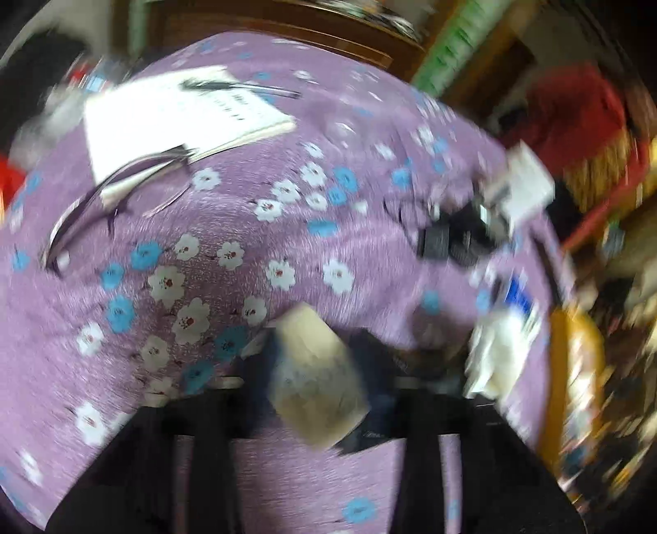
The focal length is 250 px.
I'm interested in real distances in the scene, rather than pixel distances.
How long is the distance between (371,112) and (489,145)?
16.76 inches

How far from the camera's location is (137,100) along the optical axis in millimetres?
174

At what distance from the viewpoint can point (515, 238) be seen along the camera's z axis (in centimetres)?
31.1

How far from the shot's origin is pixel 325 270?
171 mm

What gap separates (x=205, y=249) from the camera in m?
0.150

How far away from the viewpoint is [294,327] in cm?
11.3

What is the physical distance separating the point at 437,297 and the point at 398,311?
1.85 inches

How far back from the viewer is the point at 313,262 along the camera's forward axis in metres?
0.170

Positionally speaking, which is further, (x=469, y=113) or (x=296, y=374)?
(x=469, y=113)

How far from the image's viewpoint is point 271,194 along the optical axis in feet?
0.605

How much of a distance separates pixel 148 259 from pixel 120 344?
5.6cm

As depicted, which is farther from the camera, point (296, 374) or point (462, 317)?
point (462, 317)

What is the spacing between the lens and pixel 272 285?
0.154m

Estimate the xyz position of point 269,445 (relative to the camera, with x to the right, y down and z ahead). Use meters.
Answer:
(-0.025, 0.097, 0.113)

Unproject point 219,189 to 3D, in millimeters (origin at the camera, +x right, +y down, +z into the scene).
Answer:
(-71, -59, 171)

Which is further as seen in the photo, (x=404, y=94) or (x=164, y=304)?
(x=404, y=94)

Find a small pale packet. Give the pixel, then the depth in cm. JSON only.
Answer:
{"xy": [316, 382], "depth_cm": 10.3}

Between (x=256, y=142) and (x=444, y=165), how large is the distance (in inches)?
10.34
